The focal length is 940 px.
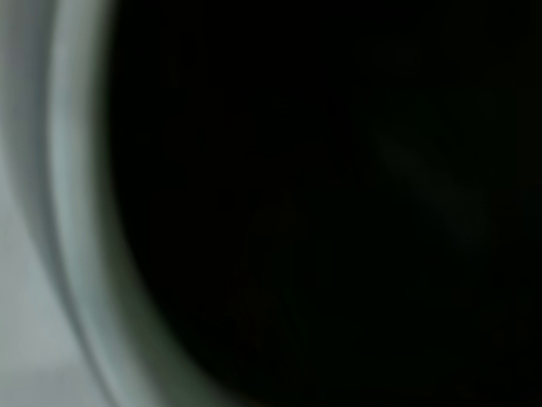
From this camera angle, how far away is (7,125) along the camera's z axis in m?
0.15

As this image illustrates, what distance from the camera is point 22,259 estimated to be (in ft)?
0.53

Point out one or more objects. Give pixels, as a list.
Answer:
- coffee [388, 155]

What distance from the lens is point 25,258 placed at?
6.35 inches

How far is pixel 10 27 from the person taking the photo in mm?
150

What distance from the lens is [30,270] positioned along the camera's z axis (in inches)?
6.38
